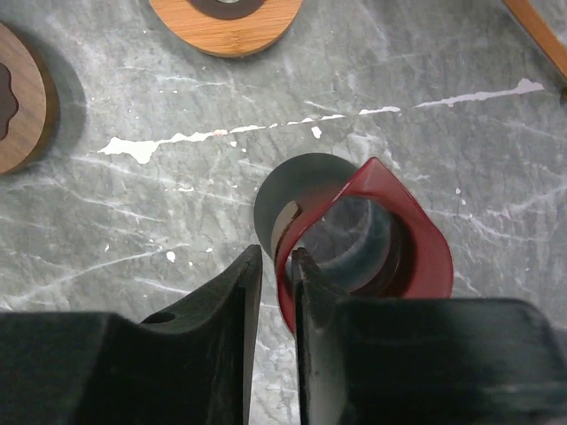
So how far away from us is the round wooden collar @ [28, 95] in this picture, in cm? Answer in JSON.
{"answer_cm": 20.6}
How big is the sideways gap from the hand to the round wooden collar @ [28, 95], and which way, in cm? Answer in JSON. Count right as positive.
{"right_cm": -15.4}
